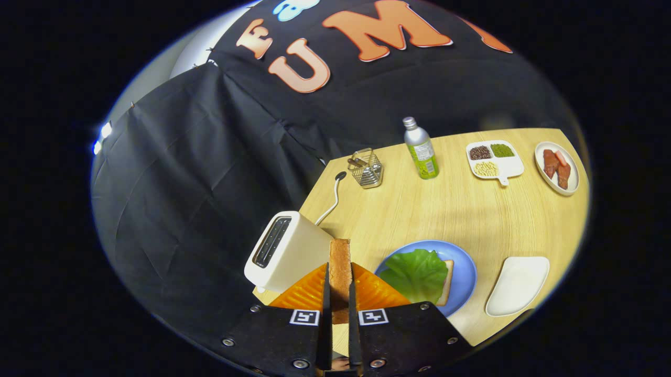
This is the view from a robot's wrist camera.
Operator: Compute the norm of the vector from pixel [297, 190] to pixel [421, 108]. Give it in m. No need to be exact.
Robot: 0.92 m
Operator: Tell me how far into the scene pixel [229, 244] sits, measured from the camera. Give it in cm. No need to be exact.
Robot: 77 cm
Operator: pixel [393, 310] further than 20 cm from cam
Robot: no
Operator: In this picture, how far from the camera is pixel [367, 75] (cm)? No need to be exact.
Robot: 50 cm
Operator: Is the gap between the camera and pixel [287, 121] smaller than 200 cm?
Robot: yes
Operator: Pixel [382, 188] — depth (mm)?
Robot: 527 mm
